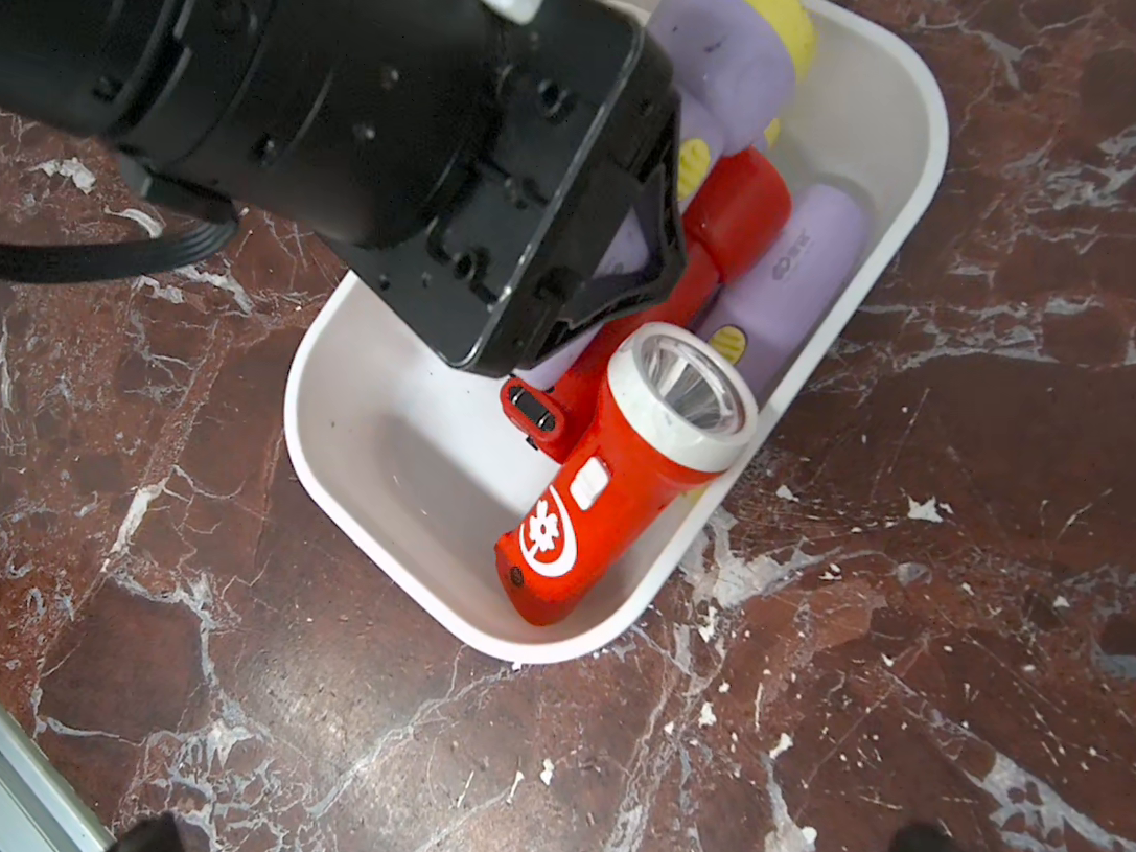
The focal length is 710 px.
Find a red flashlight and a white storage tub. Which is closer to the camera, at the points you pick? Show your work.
Red flashlight: pixel (670, 434), depth ≈ 20.4 cm
White storage tub: pixel (413, 460), depth ≈ 32.7 cm
Comparison: 20.4 < 32.7
Closer to the camera: red flashlight
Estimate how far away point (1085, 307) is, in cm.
27.0
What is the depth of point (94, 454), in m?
0.38
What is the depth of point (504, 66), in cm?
13.7
